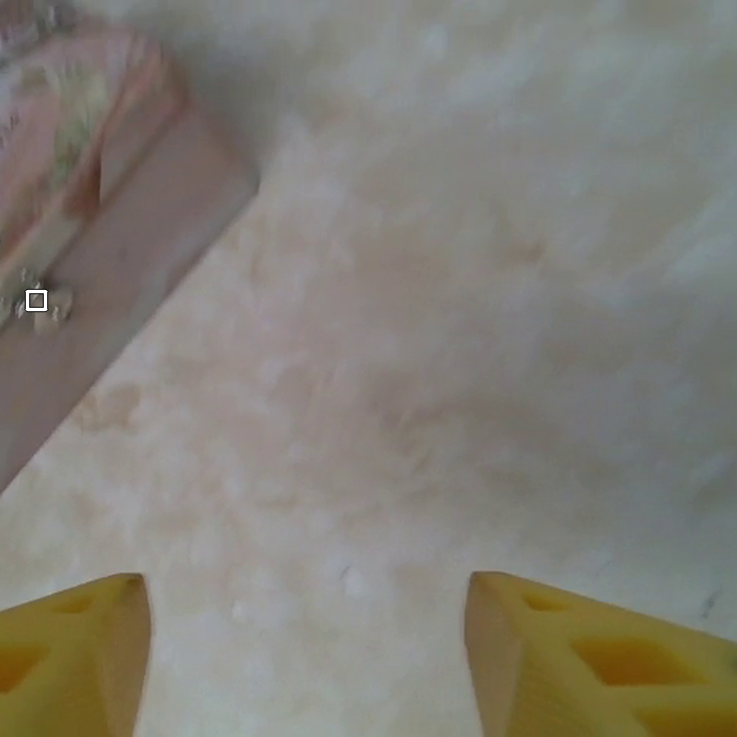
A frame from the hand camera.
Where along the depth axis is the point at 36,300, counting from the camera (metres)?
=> 0.271
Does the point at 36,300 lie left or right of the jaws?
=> left
